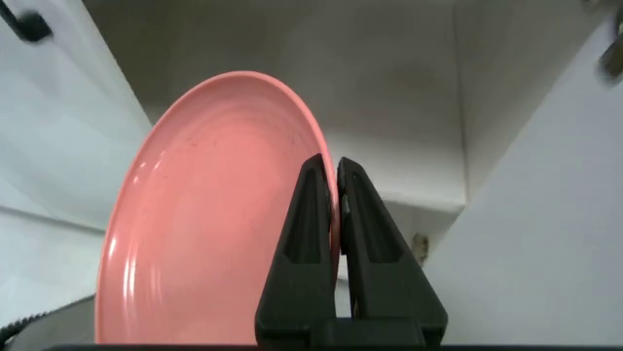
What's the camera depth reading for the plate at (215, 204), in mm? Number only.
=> 164
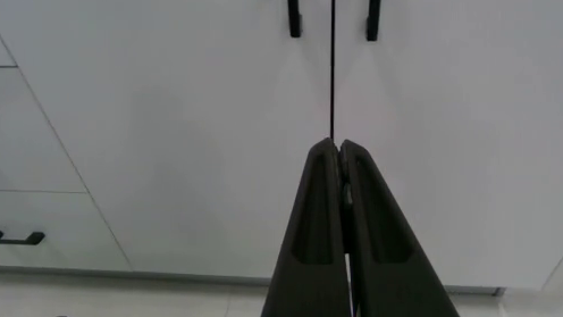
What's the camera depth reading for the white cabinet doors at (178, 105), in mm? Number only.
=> 472
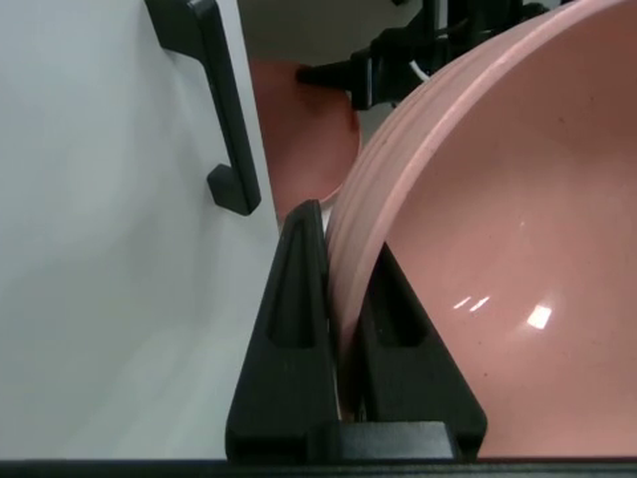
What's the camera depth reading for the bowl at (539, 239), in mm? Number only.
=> 165
